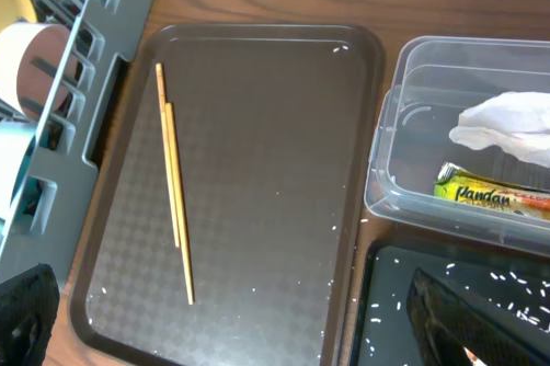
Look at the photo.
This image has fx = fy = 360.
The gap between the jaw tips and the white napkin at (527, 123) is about 33.2cm.
